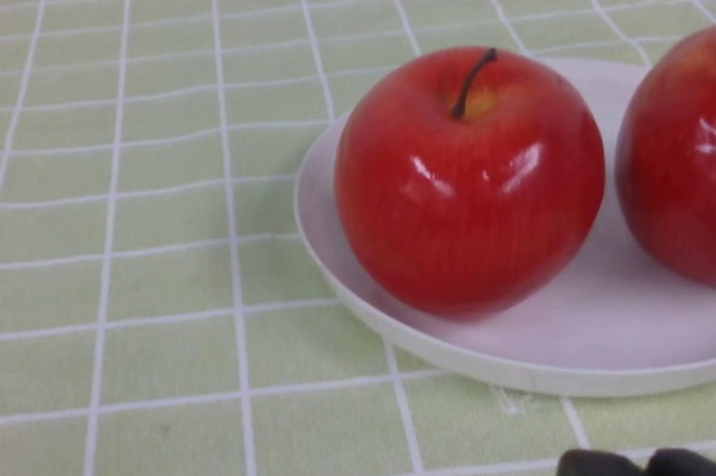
> How far should the jaws open to grab the apple located at 469,179?
(a) 15.8 cm
(b) 8.1 cm
(c) 30.8 cm
(d) 60.1 cm
b
> Could you tell me how far apart the white plate located at 584,350 and the apple located at 469,179 really are?
(a) 7.4 cm
(b) 11.4 cm
a
> What distance separates the apple located at 469,179 from the camera?
(a) 47.9 cm
(b) 26.2 cm
(c) 87.4 cm
(d) 159.6 cm
b
